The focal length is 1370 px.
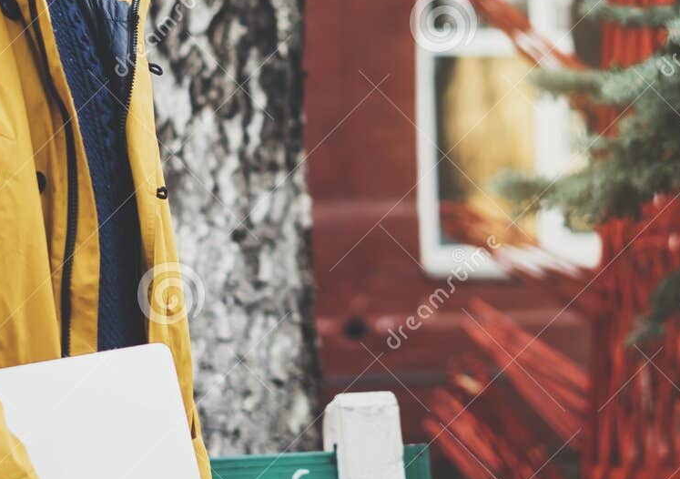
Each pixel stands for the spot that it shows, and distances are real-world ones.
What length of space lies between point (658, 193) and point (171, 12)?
1.51 metres

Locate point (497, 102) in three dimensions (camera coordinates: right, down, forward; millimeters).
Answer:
(826, -720, 7196)

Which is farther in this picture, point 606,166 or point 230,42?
point 606,166

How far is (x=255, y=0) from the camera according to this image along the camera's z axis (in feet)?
10.6

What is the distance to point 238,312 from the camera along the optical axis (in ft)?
10.7

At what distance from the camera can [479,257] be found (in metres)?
6.84

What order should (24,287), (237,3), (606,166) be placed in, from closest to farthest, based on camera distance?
(24,287)
(237,3)
(606,166)

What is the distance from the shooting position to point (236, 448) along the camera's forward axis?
325cm

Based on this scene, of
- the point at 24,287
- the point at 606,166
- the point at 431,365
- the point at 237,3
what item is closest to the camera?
the point at 24,287

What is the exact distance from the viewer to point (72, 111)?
1818mm

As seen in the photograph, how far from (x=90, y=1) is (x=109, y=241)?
1.25ft

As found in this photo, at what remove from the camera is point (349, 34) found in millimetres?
6754

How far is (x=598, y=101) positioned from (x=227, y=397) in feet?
4.86

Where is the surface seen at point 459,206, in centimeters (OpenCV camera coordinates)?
(51, -14, 593)

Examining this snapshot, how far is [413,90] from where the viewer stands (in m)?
6.86

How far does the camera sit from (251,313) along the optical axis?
325cm

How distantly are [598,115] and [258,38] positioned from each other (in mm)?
1465

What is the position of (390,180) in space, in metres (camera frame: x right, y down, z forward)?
(0.25, -0.29, 6.86)

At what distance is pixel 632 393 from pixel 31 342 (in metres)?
2.62

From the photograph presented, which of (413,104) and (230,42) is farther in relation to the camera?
(413,104)

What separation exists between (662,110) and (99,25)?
2.10 meters

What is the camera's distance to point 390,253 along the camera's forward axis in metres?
6.85

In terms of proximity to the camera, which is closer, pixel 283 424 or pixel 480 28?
pixel 283 424
